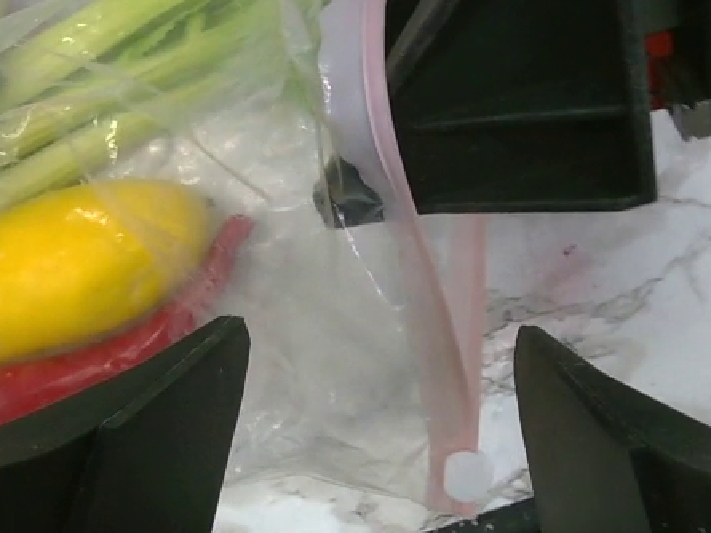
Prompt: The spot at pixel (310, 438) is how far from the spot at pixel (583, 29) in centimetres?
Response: 21.4 cm.

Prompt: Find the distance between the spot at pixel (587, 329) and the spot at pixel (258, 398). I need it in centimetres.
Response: 15.4 cm.

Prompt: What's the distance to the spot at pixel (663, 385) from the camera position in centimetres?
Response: 28.8 cm.

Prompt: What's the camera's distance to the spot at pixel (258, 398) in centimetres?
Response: 28.0 cm.

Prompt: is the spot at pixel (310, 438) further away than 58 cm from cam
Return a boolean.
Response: False

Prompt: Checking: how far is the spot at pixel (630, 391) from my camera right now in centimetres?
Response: 9.8 cm.

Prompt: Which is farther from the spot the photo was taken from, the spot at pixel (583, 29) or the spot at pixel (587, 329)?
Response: The spot at pixel (587, 329).

